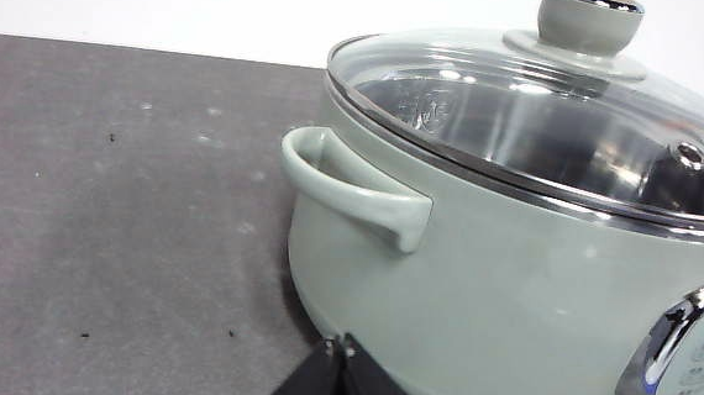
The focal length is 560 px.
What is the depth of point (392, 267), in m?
0.23
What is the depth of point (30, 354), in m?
0.27
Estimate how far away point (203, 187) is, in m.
0.44
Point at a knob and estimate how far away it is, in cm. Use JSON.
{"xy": [583, 19], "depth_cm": 25.6}
